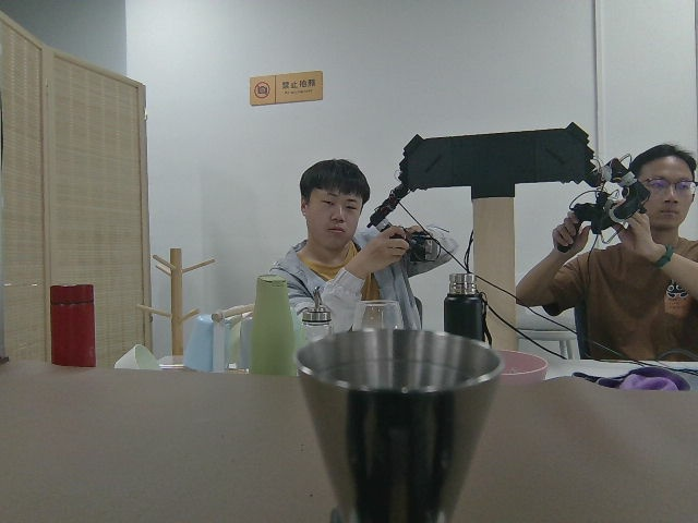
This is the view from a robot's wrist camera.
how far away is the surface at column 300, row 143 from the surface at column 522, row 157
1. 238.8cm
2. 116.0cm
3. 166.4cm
3
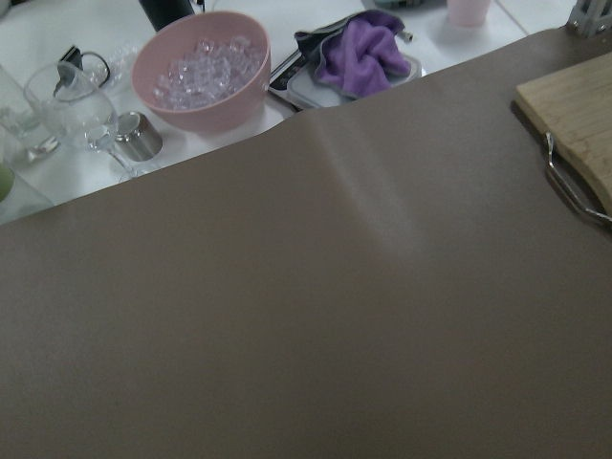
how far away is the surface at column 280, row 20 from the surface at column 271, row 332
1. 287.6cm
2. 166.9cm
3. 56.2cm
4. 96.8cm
3
